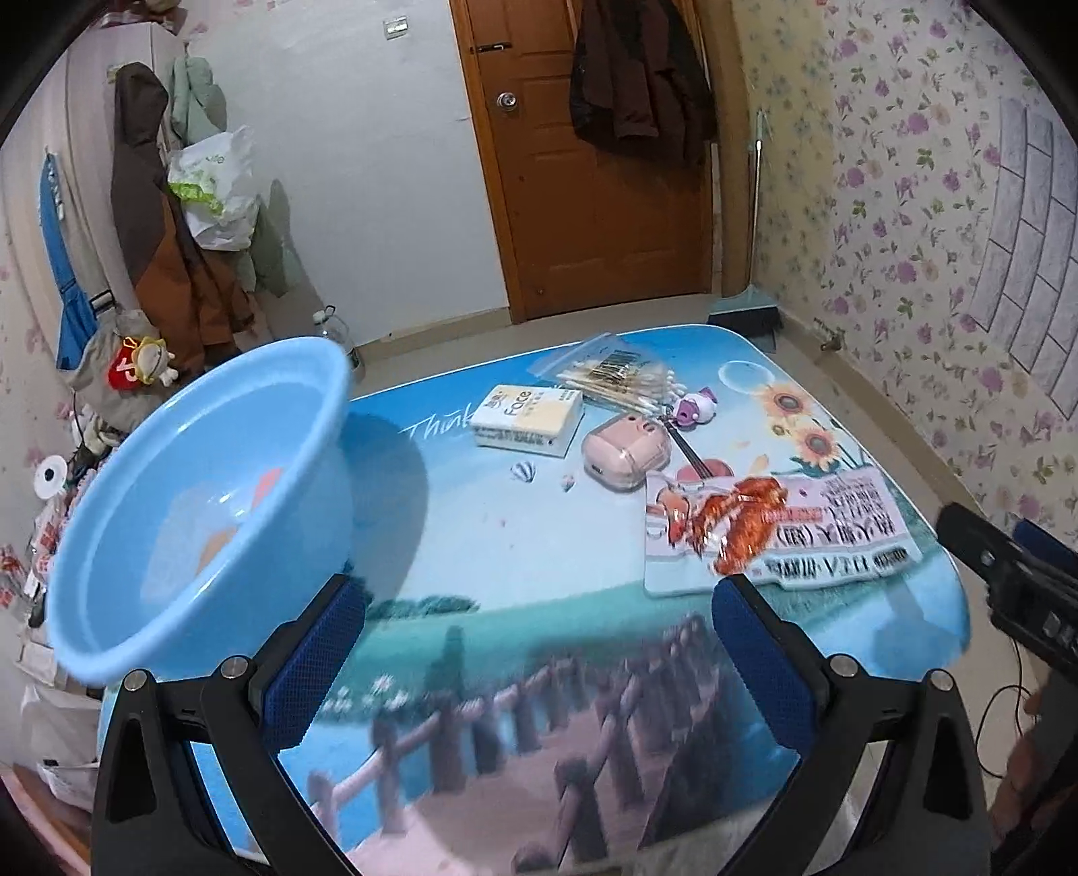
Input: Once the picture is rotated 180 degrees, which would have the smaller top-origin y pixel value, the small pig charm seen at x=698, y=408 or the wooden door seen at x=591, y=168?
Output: the small pig charm
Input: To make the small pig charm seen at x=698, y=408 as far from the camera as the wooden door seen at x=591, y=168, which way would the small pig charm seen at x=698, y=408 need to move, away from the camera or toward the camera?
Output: away from the camera
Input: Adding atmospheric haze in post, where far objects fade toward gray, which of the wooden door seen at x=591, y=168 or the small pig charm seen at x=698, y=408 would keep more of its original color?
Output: the small pig charm
